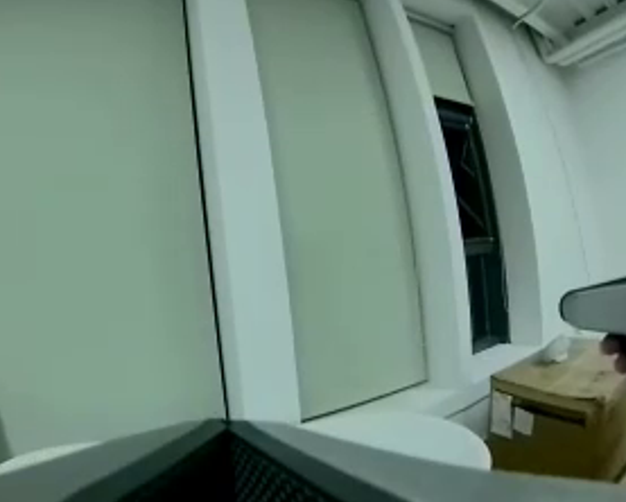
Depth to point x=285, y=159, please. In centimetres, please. Maybe 131.1cm.
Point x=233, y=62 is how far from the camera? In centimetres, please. Its depth is about 109.3cm.
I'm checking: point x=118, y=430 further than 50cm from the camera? yes
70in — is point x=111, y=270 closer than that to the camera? yes
